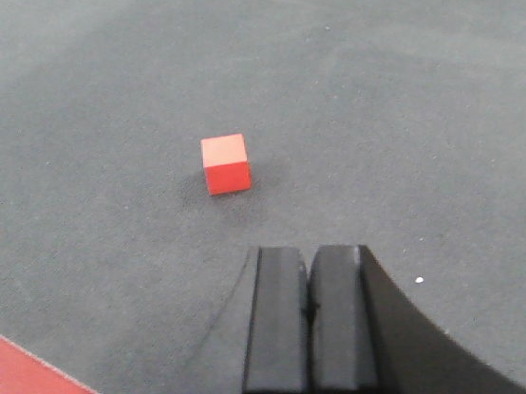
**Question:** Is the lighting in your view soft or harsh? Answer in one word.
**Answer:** Soft

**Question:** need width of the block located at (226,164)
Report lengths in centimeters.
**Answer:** Somewhere near 3.6 cm.

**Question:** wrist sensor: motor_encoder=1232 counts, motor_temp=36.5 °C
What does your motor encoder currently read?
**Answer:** My motor encoder reads 1232 counts.

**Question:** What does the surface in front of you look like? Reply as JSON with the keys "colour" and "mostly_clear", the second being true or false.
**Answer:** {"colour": "grey", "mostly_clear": true}

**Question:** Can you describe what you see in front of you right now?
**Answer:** I see a small red cube resting on a grey, lightly speckled surface, a little above and to the left of my dark gripper fingers. Something flat and red shows at the bottom-left corner, and there is a small white speck to the right of my fingers. The rest of the surface is mostly empty.

